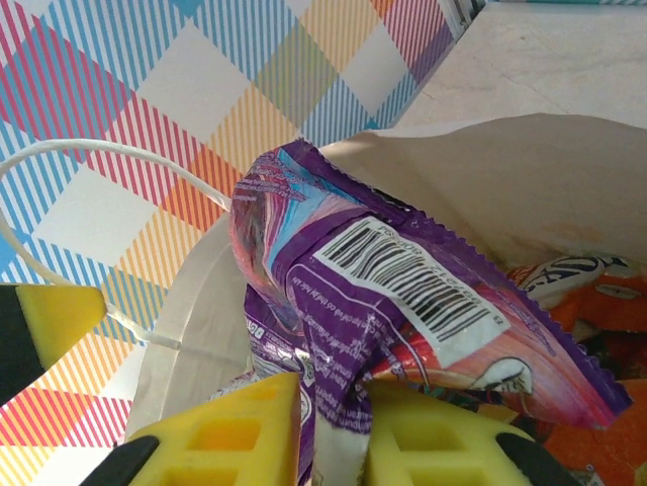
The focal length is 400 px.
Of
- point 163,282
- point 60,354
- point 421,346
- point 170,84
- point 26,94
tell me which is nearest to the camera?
point 421,346

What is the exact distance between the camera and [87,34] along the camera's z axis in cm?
34.2

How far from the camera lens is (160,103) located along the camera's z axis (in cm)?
40.0

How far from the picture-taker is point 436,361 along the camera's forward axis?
0.065 metres

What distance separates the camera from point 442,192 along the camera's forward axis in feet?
0.601

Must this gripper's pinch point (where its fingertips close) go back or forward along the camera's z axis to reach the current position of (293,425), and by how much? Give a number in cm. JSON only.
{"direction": "back", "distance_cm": 1.9}

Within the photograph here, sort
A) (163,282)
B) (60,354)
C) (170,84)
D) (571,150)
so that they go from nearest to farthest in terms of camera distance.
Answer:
(571,150) → (60,354) → (170,84) → (163,282)

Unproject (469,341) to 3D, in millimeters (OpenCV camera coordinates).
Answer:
(25, 16, 66)

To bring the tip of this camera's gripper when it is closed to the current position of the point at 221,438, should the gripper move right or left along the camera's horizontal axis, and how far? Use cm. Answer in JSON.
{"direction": "left", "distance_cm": 1.9}

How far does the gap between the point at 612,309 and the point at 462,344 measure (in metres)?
0.145

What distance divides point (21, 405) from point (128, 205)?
0.276 meters

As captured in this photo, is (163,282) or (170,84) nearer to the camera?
(170,84)

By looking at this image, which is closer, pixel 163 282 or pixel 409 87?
pixel 163 282

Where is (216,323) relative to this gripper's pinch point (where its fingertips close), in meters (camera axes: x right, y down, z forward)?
(-0.054, 0.005, 0.111)

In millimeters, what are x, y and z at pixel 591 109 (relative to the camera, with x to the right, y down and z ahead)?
(259, -127, 373)

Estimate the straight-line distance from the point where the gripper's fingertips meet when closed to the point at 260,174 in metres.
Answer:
0.059

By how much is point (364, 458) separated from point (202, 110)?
426 millimetres

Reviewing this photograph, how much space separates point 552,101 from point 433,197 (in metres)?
0.306

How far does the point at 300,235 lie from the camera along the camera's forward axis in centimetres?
8.7

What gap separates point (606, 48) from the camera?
391 mm

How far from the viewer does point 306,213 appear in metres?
0.091

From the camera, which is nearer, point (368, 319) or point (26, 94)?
point (368, 319)

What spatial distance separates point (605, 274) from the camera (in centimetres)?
17.2

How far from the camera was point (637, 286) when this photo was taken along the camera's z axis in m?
0.164

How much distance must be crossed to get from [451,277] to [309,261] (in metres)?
0.028

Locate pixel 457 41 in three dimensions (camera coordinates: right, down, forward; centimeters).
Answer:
(19.7, -28.8, 55.9)

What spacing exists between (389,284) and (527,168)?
98 millimetres
